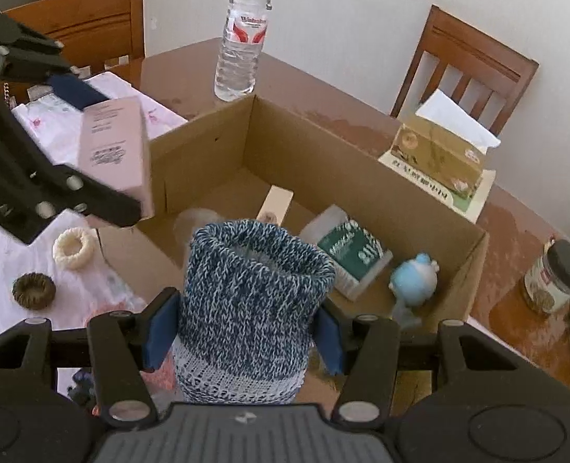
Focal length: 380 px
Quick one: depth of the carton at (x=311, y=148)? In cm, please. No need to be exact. Maybe 41 cm.
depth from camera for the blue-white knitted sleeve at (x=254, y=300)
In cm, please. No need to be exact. Roughly 11 cm.
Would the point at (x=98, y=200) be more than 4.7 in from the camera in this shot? yes
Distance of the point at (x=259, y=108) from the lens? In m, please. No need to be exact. Estimated at 0.41 m.
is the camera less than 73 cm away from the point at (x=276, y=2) no
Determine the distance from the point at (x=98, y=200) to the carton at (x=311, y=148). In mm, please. Just about 275 mm.
